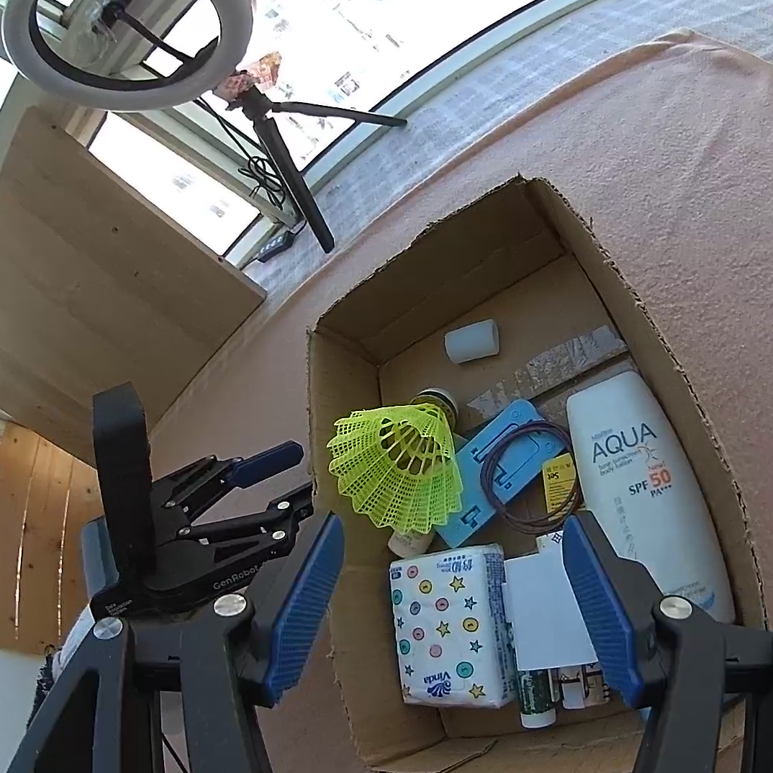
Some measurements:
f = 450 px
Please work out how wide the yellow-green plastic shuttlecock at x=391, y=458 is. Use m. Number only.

0.056

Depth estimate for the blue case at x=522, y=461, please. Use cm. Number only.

21.1

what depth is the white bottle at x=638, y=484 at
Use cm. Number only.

15.5

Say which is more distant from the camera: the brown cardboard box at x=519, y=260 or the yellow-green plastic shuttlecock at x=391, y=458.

brown cardboard box

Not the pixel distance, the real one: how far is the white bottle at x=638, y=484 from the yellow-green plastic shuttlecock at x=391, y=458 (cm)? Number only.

10.9

